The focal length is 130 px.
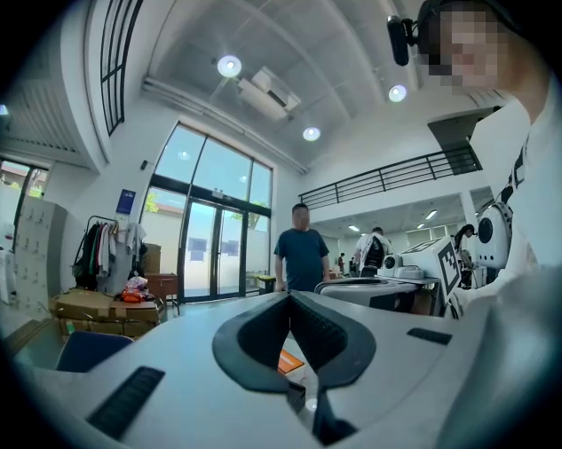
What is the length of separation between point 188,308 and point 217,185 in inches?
125.78

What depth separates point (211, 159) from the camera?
3.548 m

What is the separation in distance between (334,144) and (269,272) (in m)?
5.595

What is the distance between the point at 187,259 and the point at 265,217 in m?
2.748

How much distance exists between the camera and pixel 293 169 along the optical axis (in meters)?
5.717

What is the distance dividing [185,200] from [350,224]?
5.578 metres

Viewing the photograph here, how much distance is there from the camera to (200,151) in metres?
3.277

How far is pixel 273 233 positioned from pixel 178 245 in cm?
285.4

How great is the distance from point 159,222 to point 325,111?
20.590 ft

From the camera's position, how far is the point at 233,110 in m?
3.531

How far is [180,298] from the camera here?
2.431 metres

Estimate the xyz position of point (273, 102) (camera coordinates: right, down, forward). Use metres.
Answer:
(-0.231, -3.552, 3.114)

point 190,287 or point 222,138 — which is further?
point 222,138

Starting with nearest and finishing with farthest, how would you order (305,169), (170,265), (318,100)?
1. (170,265)
2. (318,100)
3. (305,169)

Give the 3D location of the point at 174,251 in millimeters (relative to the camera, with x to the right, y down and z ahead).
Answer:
(-2405, 609, 2567)

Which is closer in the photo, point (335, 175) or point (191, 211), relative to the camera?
point (191, 211)

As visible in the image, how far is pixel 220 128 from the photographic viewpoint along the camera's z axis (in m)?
3.415

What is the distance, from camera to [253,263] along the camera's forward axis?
402.3 cm

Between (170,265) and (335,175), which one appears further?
(335,175)

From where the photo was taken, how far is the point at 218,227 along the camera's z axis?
344.1cm

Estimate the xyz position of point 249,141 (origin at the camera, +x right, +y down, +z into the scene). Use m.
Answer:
(-1.114, -2.864, 4.158)

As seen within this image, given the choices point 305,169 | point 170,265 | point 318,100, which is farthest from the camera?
point 305,169

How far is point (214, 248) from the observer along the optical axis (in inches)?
128.24
